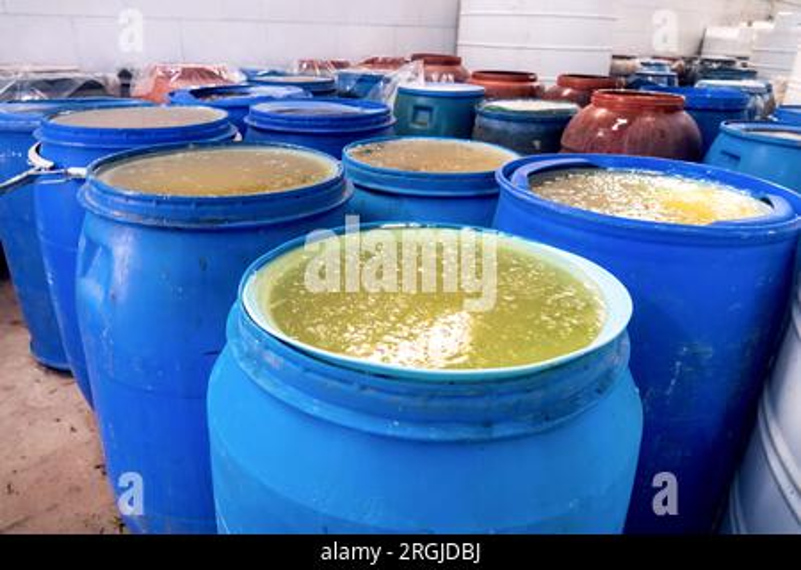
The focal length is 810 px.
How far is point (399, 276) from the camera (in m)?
1.36
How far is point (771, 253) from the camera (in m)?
1.39
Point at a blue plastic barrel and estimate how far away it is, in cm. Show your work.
Position in the image: (422, 433)
Edges: (212, 437), (639, 433)
Apparent size = √((639 − 212)² + (437 − 433)²) = 427 px
Real size ≈ 56.2 cm
Distance = focal length × real size ÷ apparent size = 810 × 56.2 ÷ 427 = 106.6 cm
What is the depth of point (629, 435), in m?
1.18
